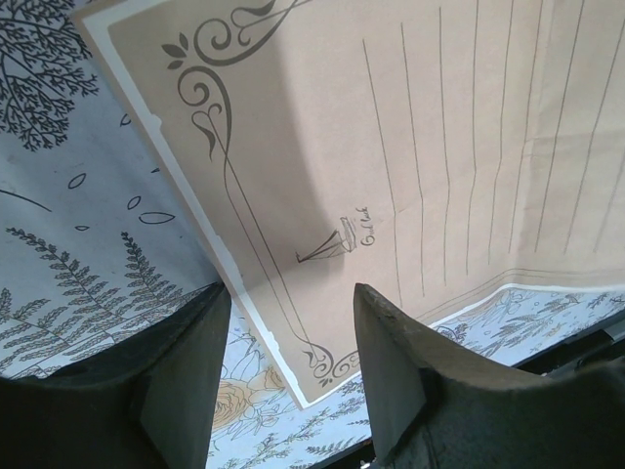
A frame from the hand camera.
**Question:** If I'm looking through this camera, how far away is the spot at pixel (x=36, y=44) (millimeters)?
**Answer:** I'd say 86 millimeters.

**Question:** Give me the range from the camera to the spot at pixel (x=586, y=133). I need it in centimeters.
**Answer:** Looks like 17.6 centimeters.

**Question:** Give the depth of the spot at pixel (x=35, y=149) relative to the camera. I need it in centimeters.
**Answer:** 9.8 centimeters or so.

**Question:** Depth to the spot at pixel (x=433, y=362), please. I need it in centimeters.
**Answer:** 7.9 centimeters, roughly.

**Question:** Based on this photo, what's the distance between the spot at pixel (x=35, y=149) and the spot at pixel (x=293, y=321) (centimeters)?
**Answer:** Looks like 11.2 centimeters.

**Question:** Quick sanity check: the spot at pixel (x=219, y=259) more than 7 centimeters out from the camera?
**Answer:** Yep

